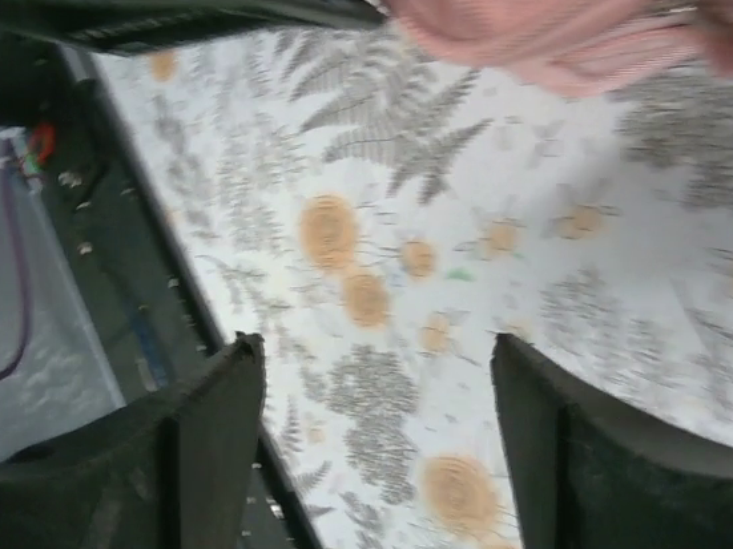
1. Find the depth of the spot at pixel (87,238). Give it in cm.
45.2
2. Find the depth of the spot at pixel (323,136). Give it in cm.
29.8
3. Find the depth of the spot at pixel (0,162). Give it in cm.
52.7
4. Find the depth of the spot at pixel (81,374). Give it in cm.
48.9
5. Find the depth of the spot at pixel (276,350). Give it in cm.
34.2
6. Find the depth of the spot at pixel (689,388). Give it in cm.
20.8
